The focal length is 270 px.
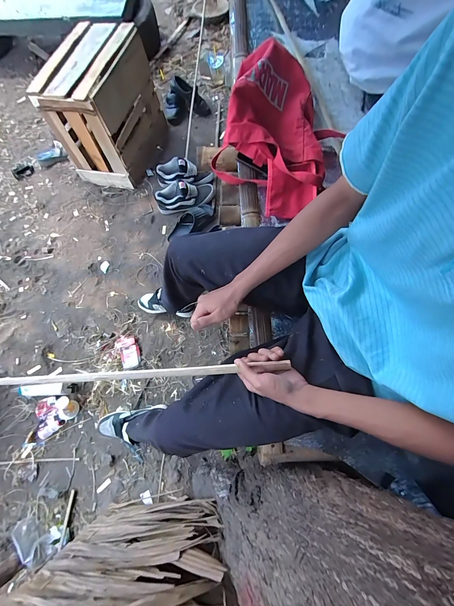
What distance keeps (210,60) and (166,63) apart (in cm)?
31.3

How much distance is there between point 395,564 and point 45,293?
1404mm

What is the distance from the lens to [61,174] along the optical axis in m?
1.445

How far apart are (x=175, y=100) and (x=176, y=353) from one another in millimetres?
1407

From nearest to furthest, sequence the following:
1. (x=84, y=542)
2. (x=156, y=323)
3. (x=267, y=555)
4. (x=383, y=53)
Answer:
(x=267, y=555) < (x=383, y=53) < (x=84, y=542) < (x=156, y=323)

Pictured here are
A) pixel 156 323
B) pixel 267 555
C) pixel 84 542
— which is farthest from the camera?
pixel 156 323

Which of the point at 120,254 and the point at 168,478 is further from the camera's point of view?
the point at 120,254

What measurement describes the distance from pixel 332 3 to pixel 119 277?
1.201 metres

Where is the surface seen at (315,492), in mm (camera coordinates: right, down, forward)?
(133, 286, 414)

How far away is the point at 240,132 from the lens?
2.112 feet

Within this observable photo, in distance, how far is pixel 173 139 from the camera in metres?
1.496

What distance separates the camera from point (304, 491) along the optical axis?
438 mm

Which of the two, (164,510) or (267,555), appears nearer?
(267,555)

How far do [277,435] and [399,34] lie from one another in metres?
0.913

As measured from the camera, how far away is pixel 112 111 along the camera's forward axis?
1174 millimetres

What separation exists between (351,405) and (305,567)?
0.198 metres

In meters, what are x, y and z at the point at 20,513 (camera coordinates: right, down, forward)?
(-0.712, 0.727, 0.948)

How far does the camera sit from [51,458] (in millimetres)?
1011

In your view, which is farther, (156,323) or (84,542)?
(156,323)

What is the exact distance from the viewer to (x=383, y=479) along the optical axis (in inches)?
20.06

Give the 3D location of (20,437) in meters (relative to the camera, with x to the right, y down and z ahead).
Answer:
(-0.776, 0.503, 1.030)

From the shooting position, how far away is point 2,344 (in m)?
1.132

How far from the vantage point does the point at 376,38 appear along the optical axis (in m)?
0.670
